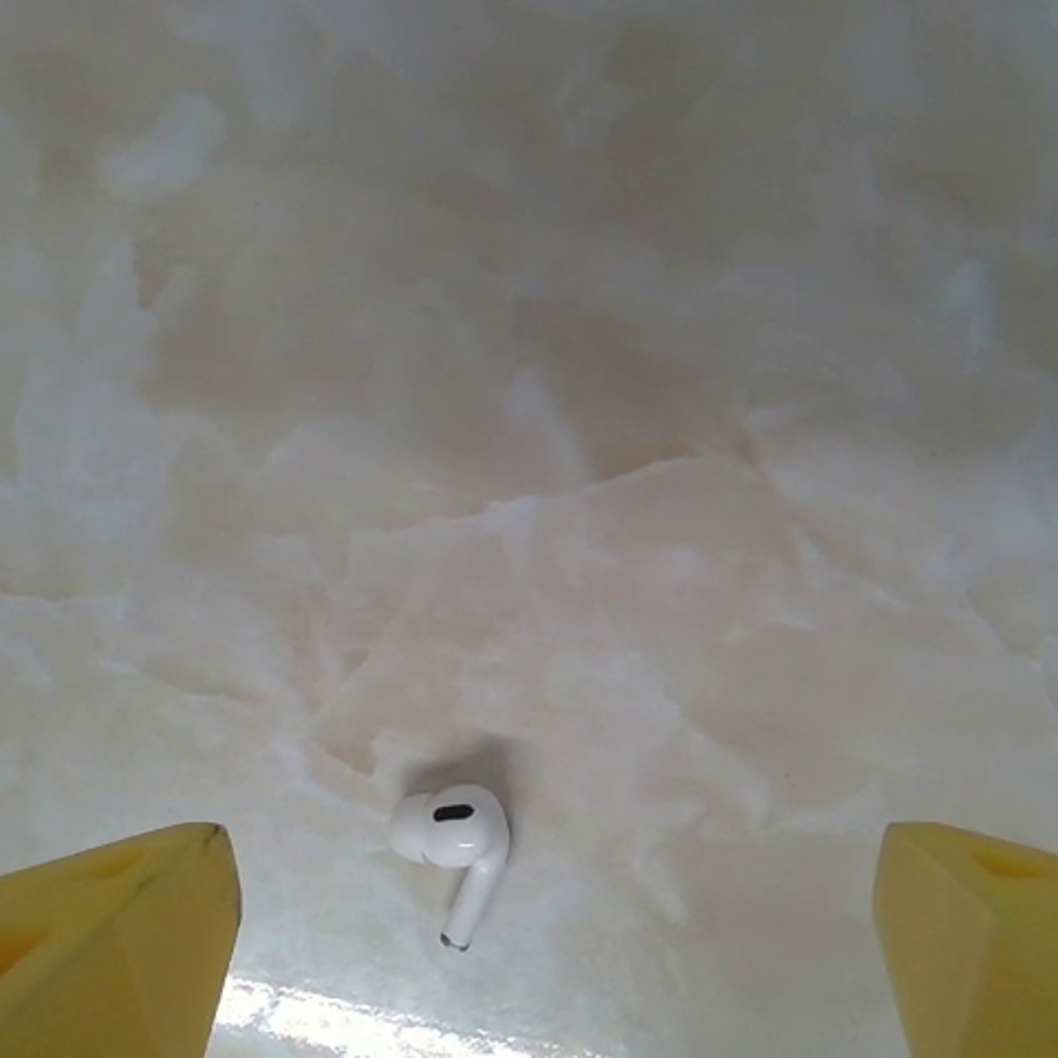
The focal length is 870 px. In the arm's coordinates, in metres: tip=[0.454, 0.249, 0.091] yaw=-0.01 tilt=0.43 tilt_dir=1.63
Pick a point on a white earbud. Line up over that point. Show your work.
White earbud: at (455, 827)
Going straight down, the gripper lands at: (566, 708)
Offset right in the picture ~ -0.020 m
Offset up in the picture ~ -0.019 m
Picture right, in the arm's axes = (cos(yaw), sin(yaw)) = (cos(-0.01), sin(-0.01)) = (1.000, -0.010)
Picture up, in the arm's axes = (-sin(yaw), cos(yaw)) = (0.010, 1.000)
Move = offset right * picture right + offset up * picture up = -0.020 * (1.000, -0.010) + (-0.019) * (0.010, 1.000) = (-0.020, -0.019) m
New position = tip + move = (0.454, 0.249) + (-0.020, -0.019) = (0.434, 0.230) m
Distance to move = sqrt((-0.020)**2 + (-0.019)**2) = 0.028 m
Already lined up (within 0.02 m)? 0.028 >= 0.02, so no
